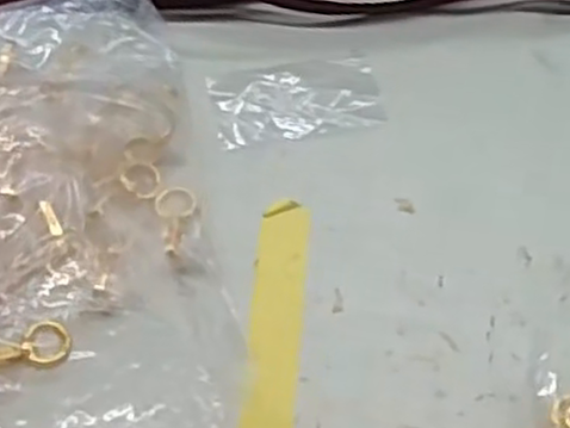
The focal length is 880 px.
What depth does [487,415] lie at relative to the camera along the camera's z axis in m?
0.39

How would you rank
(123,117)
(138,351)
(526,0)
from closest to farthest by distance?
(138,351) < (123,117) < (526,0)

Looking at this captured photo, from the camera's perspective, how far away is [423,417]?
0.39 meters

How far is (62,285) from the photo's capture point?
413 mm

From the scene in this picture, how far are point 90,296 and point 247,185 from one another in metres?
0.10

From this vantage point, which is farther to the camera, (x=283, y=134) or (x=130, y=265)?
(x=283, y=134)

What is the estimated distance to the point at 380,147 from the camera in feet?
1.53

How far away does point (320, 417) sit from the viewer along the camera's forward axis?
389 millimetres

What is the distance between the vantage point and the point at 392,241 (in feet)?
1.44

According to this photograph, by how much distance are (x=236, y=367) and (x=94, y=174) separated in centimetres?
12.2

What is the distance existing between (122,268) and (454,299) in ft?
0.52

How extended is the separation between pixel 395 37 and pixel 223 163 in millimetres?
131

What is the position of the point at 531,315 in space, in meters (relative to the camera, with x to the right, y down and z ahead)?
(0.111, 0.046, 0.416)

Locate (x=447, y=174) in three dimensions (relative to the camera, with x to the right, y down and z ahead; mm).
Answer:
(82, -20, 458)

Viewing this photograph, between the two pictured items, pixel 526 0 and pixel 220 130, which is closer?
pixel 220 130

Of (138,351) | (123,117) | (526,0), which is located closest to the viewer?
(138,351)

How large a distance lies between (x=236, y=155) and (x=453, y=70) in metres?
0.13

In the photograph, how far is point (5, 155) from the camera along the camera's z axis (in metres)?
0.42

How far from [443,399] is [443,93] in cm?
17.3

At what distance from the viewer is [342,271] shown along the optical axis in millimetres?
429

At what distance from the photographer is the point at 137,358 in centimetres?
40.2

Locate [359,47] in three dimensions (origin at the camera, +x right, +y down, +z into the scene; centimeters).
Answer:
(4.2, -9.5, 50.7)
